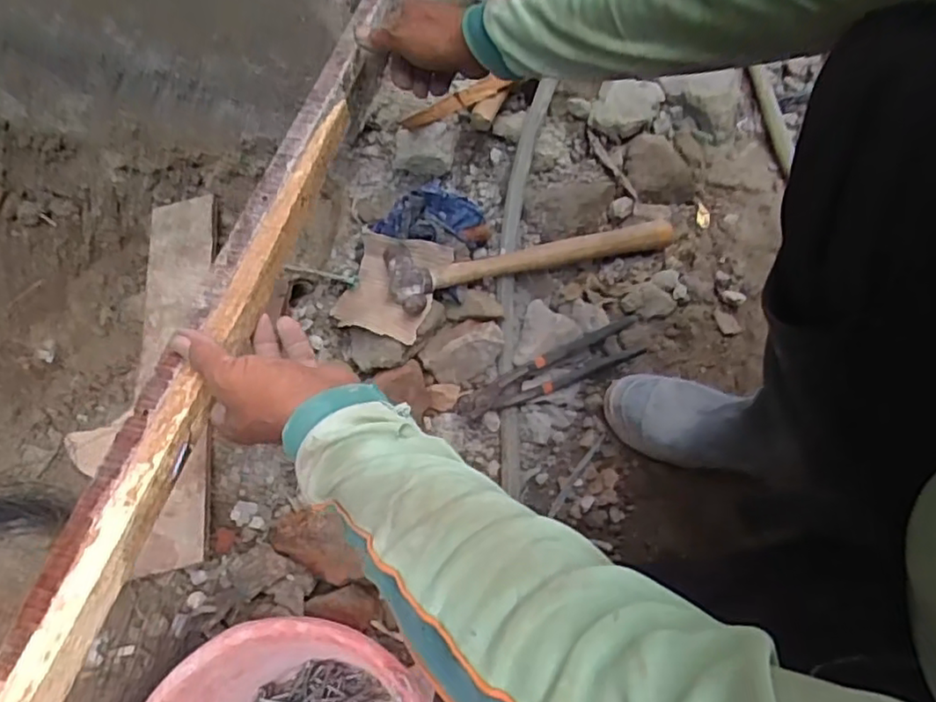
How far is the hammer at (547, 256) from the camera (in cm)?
74.4
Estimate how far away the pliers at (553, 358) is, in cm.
71.5
